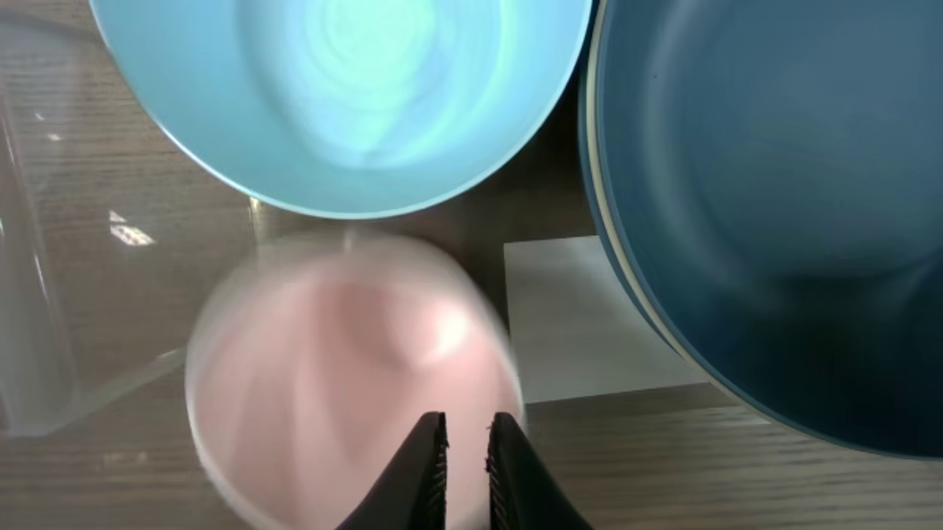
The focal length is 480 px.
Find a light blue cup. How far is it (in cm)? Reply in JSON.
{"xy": [351, 105], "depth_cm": 16.5}
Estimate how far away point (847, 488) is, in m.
0.232
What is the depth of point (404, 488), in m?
0.064
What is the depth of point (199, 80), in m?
0.140
